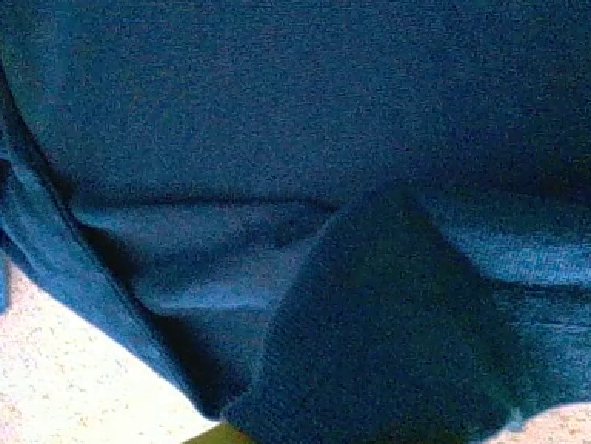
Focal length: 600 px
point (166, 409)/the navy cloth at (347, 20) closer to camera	navy cloth at (347, 20)
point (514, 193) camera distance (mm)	149
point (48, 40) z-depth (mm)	258
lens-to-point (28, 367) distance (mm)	375
